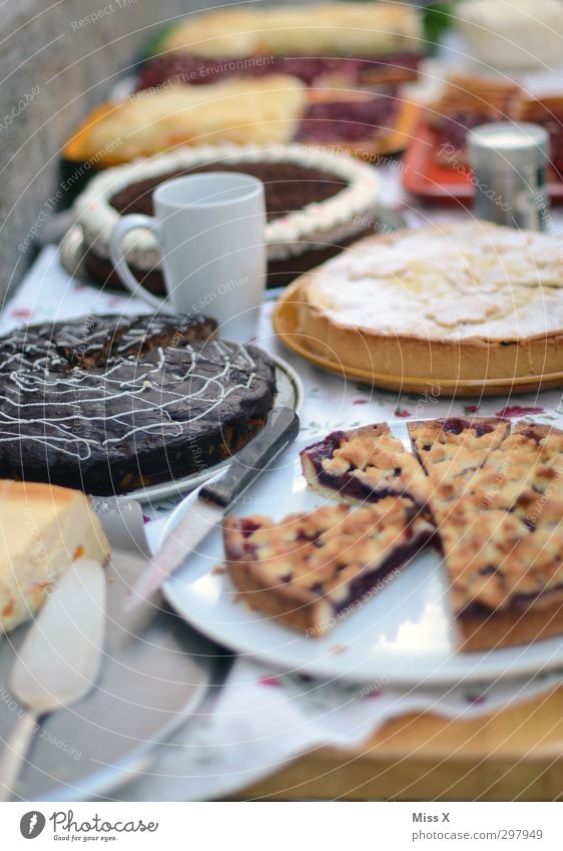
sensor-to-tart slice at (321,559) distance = 680 millimetres
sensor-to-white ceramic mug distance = 921 millimetres
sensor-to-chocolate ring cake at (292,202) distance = 1112 millimetres
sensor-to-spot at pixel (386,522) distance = 701 millimetres
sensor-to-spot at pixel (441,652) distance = 651 millimetres
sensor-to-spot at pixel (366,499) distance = 733 millimetres
